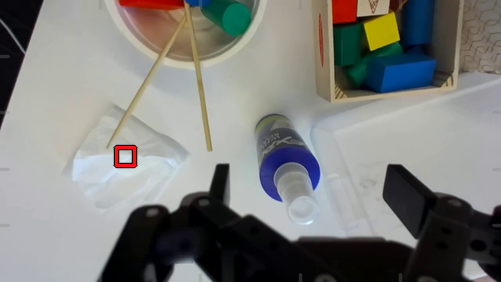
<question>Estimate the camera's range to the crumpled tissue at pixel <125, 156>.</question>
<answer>13.7 in.</answer>
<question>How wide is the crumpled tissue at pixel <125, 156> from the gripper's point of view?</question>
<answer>4.4 in.</answer>
